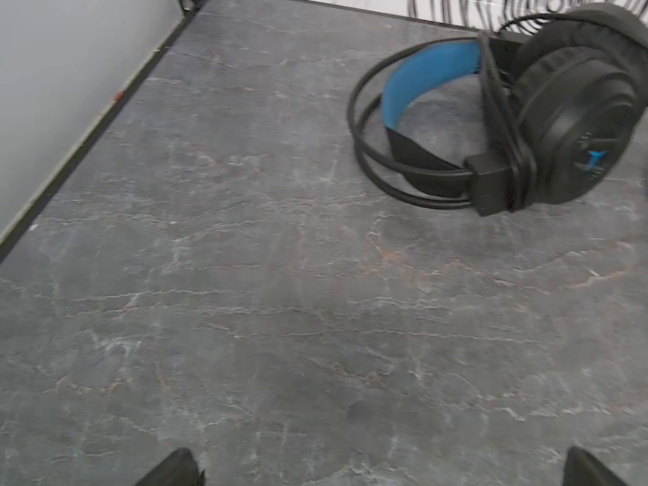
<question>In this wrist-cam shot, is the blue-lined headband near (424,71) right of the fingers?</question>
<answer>Yep.</answer>
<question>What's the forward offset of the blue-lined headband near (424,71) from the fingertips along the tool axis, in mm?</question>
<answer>304 millimetres.</answer>
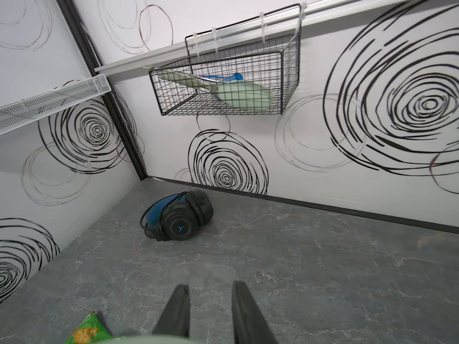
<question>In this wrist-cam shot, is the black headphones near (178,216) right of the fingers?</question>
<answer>Nope.</answer>
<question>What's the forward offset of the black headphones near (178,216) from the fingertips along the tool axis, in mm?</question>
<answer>353 millimetres.</answer>
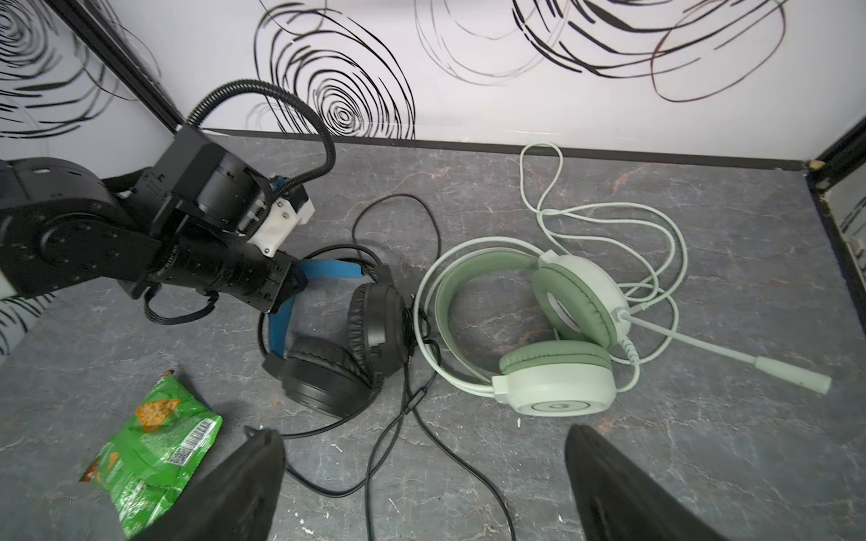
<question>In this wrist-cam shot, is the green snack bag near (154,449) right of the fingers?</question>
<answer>Nope.</answer>
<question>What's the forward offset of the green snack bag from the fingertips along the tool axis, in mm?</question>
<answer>150 millimetres.</answer>
